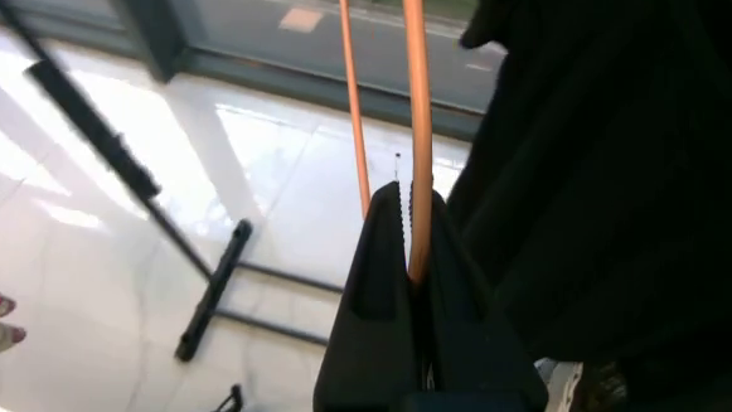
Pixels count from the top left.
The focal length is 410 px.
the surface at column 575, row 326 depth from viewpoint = 411 mm.
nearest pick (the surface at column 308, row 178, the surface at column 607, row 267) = The surface at column 607, row 267.
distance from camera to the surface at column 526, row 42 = 415 mm.
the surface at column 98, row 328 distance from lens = 1063 mm.
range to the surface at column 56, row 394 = 978 mm.
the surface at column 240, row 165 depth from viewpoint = 1318 mm.
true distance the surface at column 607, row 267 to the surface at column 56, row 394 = 1213 mm.
